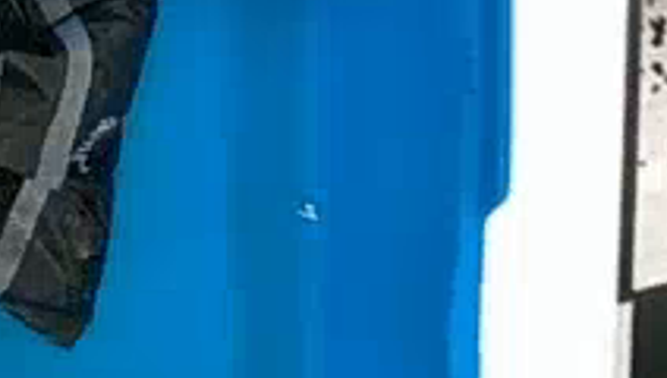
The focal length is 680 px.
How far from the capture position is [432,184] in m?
0.240

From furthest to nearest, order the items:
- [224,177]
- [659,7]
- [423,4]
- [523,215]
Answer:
[659,7] → [523,215] → [224,177] → [423,4]

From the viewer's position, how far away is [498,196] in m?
0.235

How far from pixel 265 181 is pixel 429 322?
0.080m

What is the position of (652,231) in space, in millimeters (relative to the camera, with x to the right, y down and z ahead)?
(783, 98, 1830)

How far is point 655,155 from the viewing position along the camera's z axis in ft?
5.895

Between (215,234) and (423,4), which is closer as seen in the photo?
(423,4)

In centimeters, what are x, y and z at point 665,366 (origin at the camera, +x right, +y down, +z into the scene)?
(84.2, 44.9, 193.9)

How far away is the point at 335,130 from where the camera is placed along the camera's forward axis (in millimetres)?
270

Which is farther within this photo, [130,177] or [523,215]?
[523,215]

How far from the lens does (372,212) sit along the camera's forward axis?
260mm

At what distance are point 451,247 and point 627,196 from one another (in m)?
1.650

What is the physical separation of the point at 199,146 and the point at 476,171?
100 mm

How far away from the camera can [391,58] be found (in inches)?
9.72

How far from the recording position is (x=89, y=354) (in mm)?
239

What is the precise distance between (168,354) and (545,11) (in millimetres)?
245

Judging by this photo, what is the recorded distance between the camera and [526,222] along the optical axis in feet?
1.183

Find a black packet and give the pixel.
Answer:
(124, 4)
